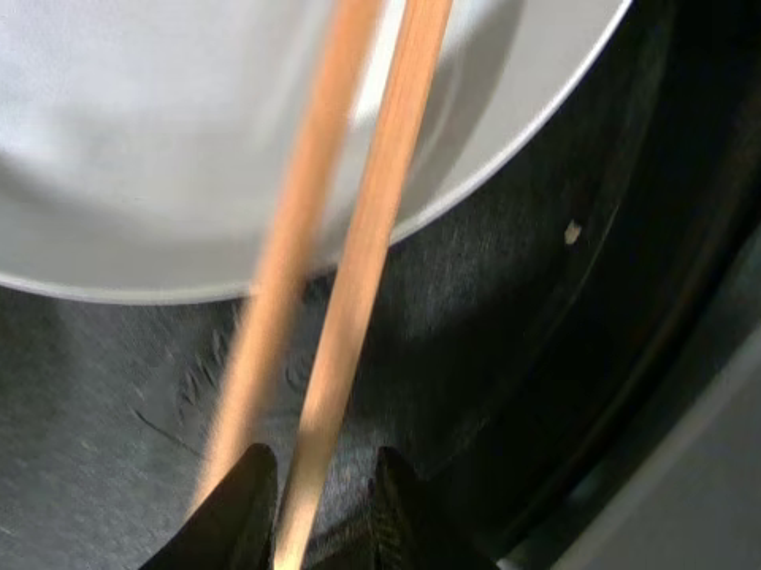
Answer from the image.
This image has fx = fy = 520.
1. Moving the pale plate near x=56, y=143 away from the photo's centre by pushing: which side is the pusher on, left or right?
Right
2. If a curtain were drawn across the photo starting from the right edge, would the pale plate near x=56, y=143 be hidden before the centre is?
No
